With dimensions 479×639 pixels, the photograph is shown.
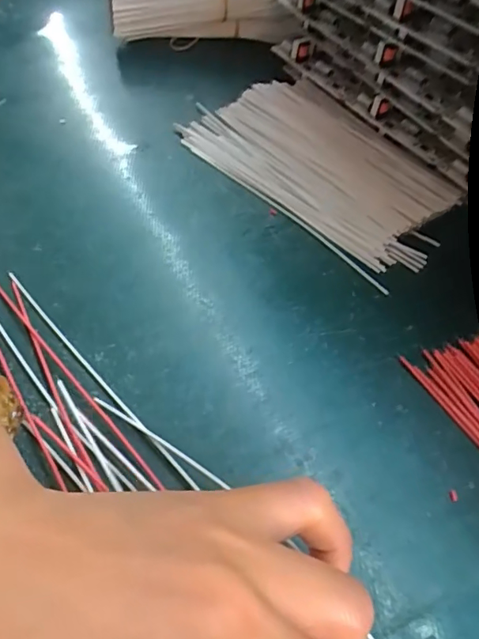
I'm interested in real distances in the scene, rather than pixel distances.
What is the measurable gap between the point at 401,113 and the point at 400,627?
24.4 centimetres

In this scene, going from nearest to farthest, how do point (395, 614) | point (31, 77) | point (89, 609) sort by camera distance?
point (89, 609) < point (395, 614) < point (31, 77)

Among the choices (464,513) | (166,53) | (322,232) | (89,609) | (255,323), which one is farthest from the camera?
(166,53)

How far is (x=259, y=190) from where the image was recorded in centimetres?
26.5

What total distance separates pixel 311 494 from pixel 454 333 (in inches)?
4.57

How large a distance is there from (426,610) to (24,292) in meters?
0.197

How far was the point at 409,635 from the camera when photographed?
154 millimetres

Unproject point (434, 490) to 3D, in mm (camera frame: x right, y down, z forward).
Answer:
(70, 62, 182)

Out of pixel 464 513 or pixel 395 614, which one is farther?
pixel 464 513

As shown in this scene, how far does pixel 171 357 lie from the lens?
0.680 ft

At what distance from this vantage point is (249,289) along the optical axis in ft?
0.767

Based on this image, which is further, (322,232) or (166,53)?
(166,53)

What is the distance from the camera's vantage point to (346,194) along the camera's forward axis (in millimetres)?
263

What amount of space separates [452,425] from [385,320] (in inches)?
2.07

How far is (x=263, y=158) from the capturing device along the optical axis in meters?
0.280

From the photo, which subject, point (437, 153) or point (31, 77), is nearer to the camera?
point (437, 153)

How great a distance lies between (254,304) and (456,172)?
0.437 feet

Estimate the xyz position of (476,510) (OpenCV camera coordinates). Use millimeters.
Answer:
(84, 68, 179)

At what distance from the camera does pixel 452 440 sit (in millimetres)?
193

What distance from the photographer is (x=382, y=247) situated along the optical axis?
245 millimetres

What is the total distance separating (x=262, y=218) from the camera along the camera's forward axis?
257 millimetres

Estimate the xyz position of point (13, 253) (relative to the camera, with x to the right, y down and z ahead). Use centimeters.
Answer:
(-10.6, -3.1, 23.7)
